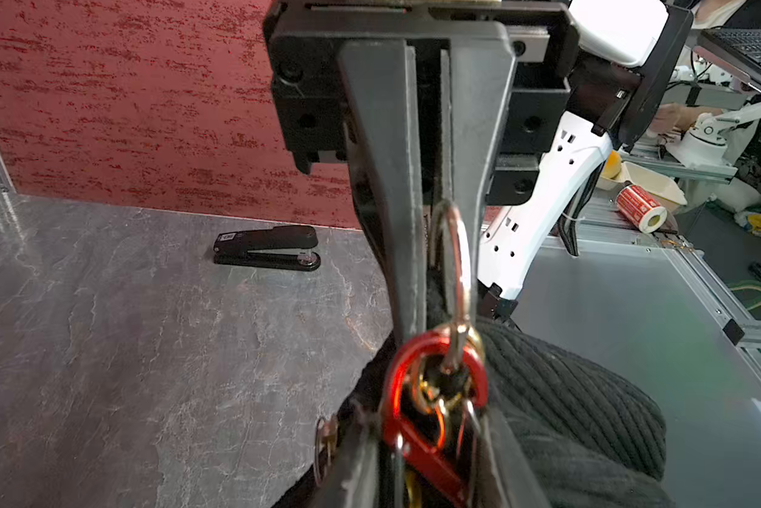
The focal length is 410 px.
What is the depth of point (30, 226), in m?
0.605
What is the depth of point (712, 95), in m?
0.696
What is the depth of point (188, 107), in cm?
66.3
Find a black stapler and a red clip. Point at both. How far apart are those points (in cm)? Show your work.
Black stapler: pixel (267, 246), depth ≈ 61.9 cm
Red clip: pixel (427, 451), depth ≈ 8.2 cm
Gap across the image ≈ 24.2 cm
Depth gap = 61.9 − 8.2 = 53.7 cm
Total distance = √(gap across the image² + depth gap²) = √(24.2² + 53.7²) = 58.9 cm
